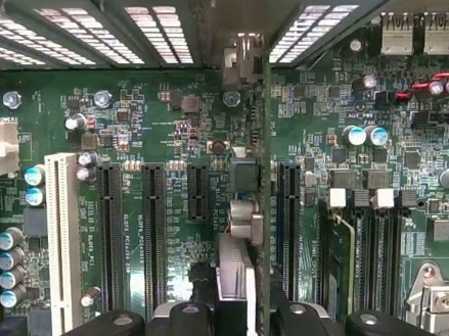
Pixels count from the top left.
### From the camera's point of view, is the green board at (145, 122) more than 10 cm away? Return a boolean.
True

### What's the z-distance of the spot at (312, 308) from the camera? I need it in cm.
Around 11.2 cm

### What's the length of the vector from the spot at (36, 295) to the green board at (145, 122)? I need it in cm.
Around 9.8 cm

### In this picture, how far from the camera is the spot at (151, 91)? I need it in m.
Around 0.182 m

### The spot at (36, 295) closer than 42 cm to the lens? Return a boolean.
True

